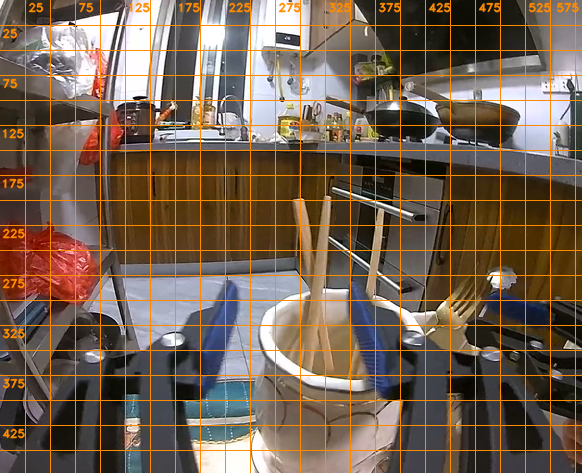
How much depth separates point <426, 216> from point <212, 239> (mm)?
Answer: My estimate is 886 millimeters.
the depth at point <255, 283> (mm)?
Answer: 1572 millimeters, roughly.
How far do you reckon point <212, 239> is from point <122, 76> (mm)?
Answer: About 1337 millimeters, straight-line.
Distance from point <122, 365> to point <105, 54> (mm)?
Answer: Just about 1822 millimeters.
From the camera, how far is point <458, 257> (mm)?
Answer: About 556 millimeters from the camera.
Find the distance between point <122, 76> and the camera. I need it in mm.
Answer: Roughly 1396 millimeters from the viewpoint.
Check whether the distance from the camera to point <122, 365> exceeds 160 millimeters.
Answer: no
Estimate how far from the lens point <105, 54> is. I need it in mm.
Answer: 1071 millimeters or so.
